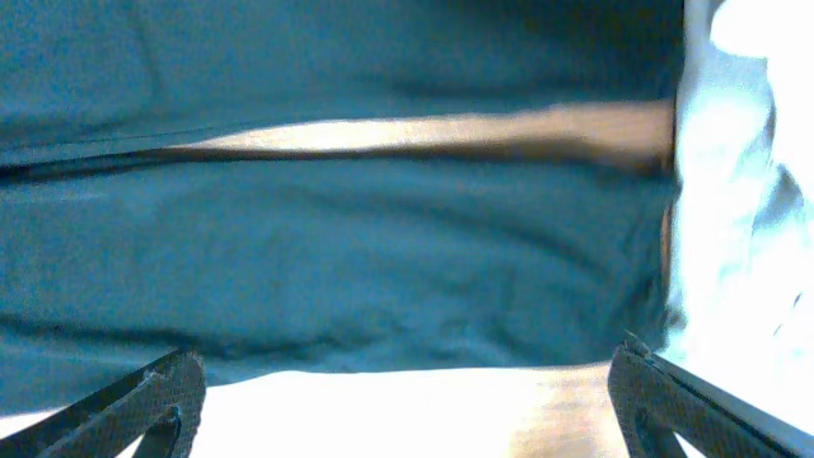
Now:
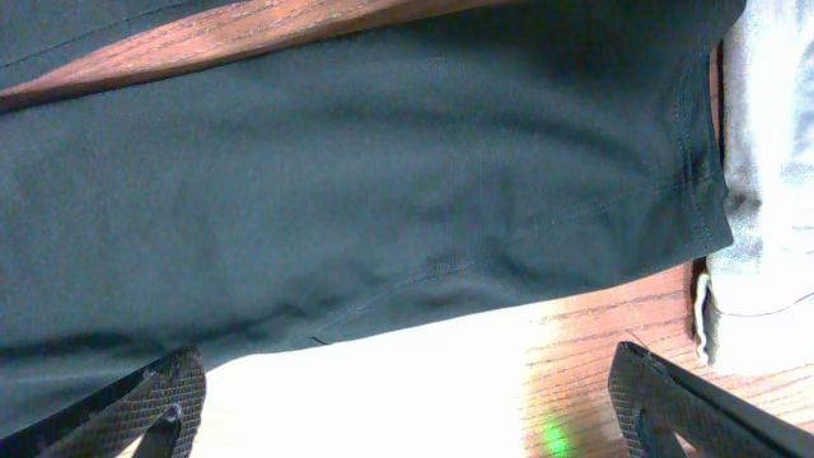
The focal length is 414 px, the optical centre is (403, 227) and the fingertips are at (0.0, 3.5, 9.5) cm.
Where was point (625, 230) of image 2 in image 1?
[592, 324]
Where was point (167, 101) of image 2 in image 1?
[283, 174]
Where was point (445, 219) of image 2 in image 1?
[462, 294]
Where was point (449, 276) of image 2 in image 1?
[458, 336]
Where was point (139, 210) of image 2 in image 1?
[237, 244]
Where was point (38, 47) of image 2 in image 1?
[208, 124]
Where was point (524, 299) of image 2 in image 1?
[512, 363]
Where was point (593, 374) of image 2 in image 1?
[558, 439]
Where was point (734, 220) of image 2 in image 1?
[670, 332]
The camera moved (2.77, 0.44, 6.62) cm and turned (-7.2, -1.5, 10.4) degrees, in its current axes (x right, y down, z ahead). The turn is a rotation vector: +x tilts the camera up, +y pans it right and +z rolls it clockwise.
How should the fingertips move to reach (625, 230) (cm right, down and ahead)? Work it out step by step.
Same point in image 1: (592, 324)
Lens distortion: small
Without the rotation = (592, 324) rotated by (7.2, 1.5, -10.4) degrees = (612, 235)
Disparity in x = 612 − 625 = -13 px
Pixels from centre = 612 − 403 = 209 px
Depth = (focal length × move right − pixels from centre × move ahead) / disparity = (414 × 2.77 − 209 × 6.62) / (-13) = (1146.78 − 1383.58) / (-13) = -236.8 / (-13) = 18.2 cm
Right of the camera = (x − centre x) × depth / focal length = (625 − 403) × 18.2 / 414 = 9.8 cm
Down from the camera = (y − centre y) × depth / focal length = (230 − 227) × 18.2 / 414 = 0.1 cm
Offset = (right, down, depth) − fingertips = (9.8, 0.1, 18.2) − (0.0, 3.5, 9.5) = (9.8, -3.4, 8.7) cm
Between the fingers? no
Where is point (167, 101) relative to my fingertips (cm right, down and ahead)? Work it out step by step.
Same point in image 1: (283, 174)
Lens distortion: small
Without the rotation = (283, 174) rotated by (7.2, 1.5, -10.4) degrees = (280, 143)
Disparity in x = 280 − 167 = 113 px
Pixels from centre = 280 − 403 = -123 px
Depth = (focal length × move right − pixels from centre × move ahead) / disparity = (414 × 2.77 − (-123) × 6.62) / 113 = (1146.78 − (-814.26)) / 113 = 1961.04 / 113 = 17.4 cm
Right of the camera = (x − centre x) × depth / focal length = (167 − 403) × 17.4 / 414 = -9.9 cm
Down from the camera = (y − centre y) × depth / focal length = (101 − 227) × 17.4 / 414 = -5.3 cm
Offset = (right, down, depth) − fingertips = (-9.9, -5.3, 17.4) − (0.0, 3.5, 9.5) = (-9.9, -8.8, 7.9) cm
Between the fingers? no
